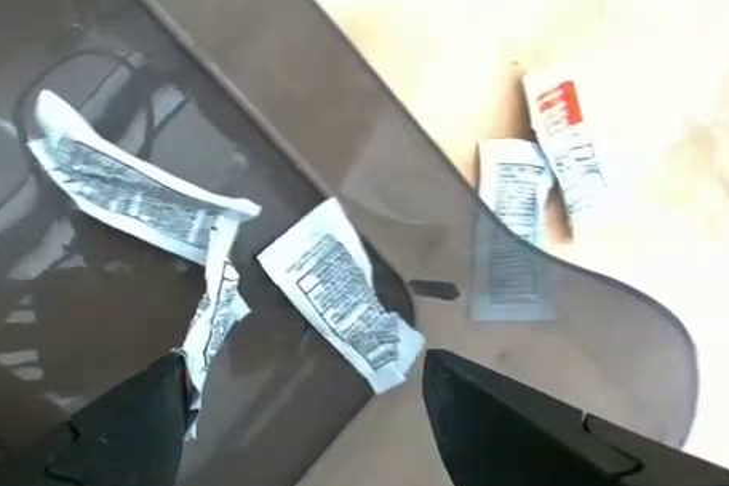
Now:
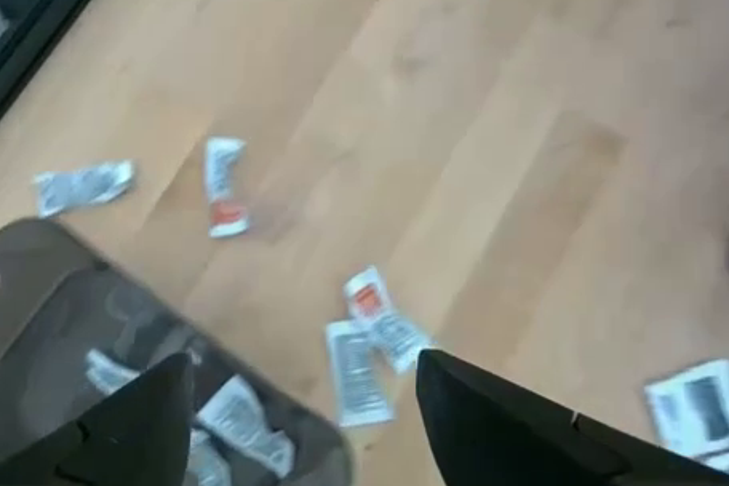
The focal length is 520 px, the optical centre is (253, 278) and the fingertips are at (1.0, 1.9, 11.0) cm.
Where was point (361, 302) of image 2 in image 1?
[547, 110]
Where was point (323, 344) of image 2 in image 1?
[475, 173]
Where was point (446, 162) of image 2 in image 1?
out of view
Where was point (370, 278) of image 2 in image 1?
[567, 75]
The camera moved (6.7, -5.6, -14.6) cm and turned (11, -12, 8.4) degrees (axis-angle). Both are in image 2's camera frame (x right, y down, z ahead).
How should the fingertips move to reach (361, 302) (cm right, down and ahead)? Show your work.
Same point in image 1: (547, 110)
Lens distortion: small
Without the rotation = (547, 110) rotated by (-11, 12, -8.4) degrees = (665, 146)
Shift in x = 665 - 361 = 304 px
Pixels from centre = 665 - 253 = 412 px
Depth = (focal length · move right - pixels from centre · move ahead) / shift = (520 · 6.7 - 412 · (-14.6)) / 304 = (3484 - (-6015.2)) / 304 = 9499.2 / 304 = 31.2 cm
Right of the camera = (x - centre x) · depth / focal length = (361 - 253) · 31.2 / 520 = 6.5 cm
Down from the camera = (y - centre y) · depth / focal length = (302 - 278) · 31.2 / 520 = 1.4 cm
From the fingertips = (right, down, depth) - fingertips = (6.5, 1.4, 31.2) - (1.0, 1.9, 11.0) = (5.5, -0.5, 20.2) cm
Between the fingers? no
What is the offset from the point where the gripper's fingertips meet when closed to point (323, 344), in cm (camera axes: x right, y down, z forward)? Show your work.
Same point in image 1: (475, 173)
Lens distortion: small
Without the rotation = (475, 173) rotated by (-11, 12, -8.4) degrees = (597, 226)
Shift in x = 597 - 323 = 274 px
Pixels from centre = 597 - 253 = 344 px
Depth = (focal length · move right - pixels from centre · move ahead) / shift = (520 · 6.7 - 344 · (-14.6)) / 274 = (3484 - (-5022.4)) / 274 = 8506.4 / 274 = 31.0 cm
Right of the camera = (x - centre x) · depth / focal length = (323 - 253) · 31.0 / 520 = 4.2 cm
Down from the camera = (y - centre y) · depth / focal length = (344 - 278) · 31.0 / 520 = 3.9 cm
From the fingertips = (right, down, depth) - fingertips = (4.2, 3.9, 31.0) - (1.0, 1.9, 11.0) = (3.2, 2.0, 20.0) cm
Between the fingers? no
